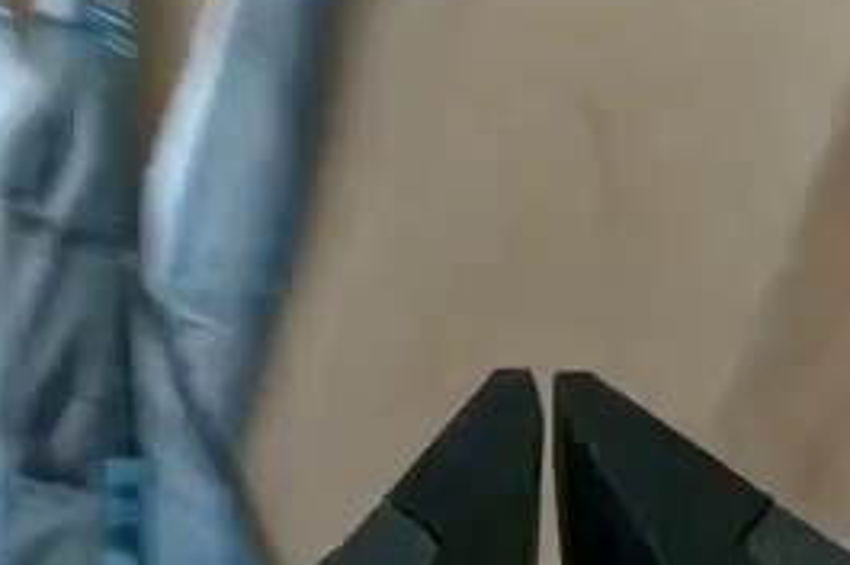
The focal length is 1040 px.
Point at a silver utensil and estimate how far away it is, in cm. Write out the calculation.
Position in the image: (229, 174)
Edge pixels: (165, 119), (314, 142)
Apparent span = √((314 - 165)² + (142 - 119)²) = 151 px
Real span ≈ 1.9 cm
Depth = focal length × real span / apparent span = 1040 × 1.9 / 151 = 13.1 cm
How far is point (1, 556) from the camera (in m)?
0.135
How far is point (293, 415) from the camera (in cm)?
13.1
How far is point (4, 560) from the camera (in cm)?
13.5
